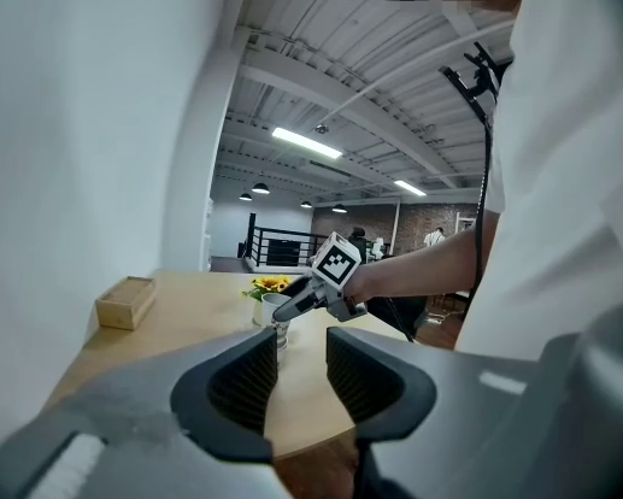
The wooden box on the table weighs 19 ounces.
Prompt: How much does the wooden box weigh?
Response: The wooden box weighs 19 ounces.

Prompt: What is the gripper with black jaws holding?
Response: Nothing

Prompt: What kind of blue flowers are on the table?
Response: The flowers are yellow, not blue.

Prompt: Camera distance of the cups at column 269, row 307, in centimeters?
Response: roughly 34.2 centimeters

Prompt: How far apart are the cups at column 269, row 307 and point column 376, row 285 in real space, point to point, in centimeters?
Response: roughly 20.8 centimeters

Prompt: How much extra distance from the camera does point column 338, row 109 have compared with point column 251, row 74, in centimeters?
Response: roughly 47.4 centimeters

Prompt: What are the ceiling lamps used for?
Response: They are used to light the room.

